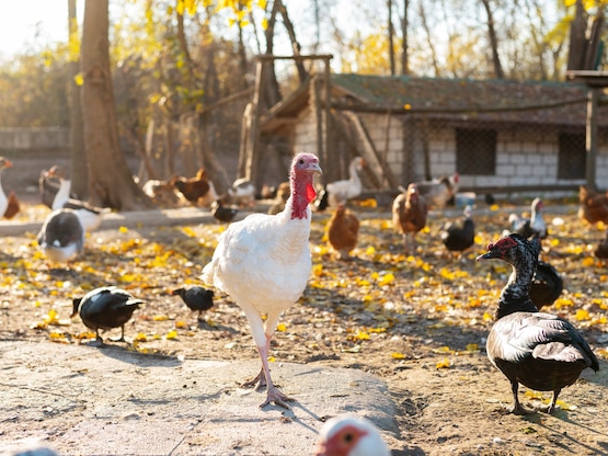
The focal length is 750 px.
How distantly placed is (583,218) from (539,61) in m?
28.8

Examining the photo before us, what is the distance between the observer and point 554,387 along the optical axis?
4611mm

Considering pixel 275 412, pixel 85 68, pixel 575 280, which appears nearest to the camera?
pixel 275 412

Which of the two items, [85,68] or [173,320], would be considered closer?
[173,320]

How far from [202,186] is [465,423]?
13.6 metres

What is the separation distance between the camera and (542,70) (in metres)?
38.7

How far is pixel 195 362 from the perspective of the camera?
6218mm

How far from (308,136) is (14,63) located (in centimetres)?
2346

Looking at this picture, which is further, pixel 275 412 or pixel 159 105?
pixel 159 105

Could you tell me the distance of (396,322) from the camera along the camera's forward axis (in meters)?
7.83

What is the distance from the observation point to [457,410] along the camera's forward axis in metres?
5.14

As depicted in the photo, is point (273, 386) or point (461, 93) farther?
point (461, 93)

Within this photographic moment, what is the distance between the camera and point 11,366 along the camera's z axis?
5.89 meters

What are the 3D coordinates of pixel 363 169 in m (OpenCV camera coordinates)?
(1.58, -1.57, 20.02)

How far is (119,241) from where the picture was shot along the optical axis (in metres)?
13.0

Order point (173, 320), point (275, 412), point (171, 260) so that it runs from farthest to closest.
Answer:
point (171, 260) > point (173, 320) > point (275, 412)

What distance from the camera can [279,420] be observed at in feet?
15.4

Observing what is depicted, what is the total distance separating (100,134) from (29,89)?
22.5m

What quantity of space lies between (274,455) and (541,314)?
2.03 metres

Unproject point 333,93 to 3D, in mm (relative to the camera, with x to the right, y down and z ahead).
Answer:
(852, -3866, 21532)

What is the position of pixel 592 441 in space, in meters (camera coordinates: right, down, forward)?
(1.77, 1.31, 4.60)

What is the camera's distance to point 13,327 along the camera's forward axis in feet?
24.9

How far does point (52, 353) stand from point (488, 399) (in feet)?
11.8
